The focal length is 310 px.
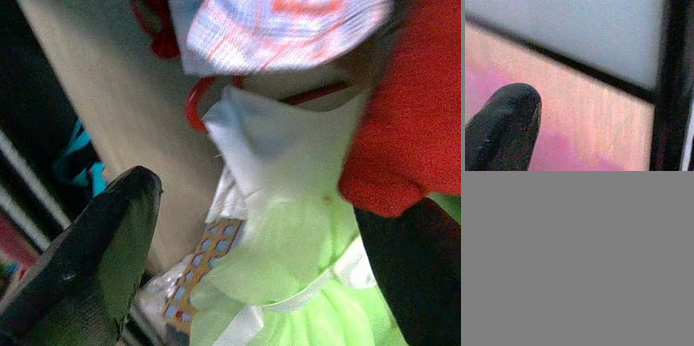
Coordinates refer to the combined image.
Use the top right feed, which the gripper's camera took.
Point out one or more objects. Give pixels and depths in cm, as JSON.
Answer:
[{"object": "pink-tinted wooden panel", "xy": [586, 163], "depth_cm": 41.1}]

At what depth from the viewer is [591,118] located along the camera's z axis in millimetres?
359

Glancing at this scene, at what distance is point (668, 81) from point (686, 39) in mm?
43

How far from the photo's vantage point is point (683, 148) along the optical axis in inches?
11.45

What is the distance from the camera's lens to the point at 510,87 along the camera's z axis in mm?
97

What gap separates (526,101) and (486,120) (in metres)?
0.017

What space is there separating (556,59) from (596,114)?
80 millimetres

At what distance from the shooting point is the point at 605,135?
0.357 metres

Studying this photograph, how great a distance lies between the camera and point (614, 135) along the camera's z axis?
0.346m

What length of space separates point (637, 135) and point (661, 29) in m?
0.124

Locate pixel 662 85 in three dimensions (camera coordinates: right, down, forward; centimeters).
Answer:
(7.4, 0.0, 26.7)

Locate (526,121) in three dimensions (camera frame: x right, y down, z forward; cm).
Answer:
(-1.4, 1.0, 8.7)

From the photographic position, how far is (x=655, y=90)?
27.8cm

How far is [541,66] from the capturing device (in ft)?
1.275

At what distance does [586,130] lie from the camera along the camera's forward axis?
377mm
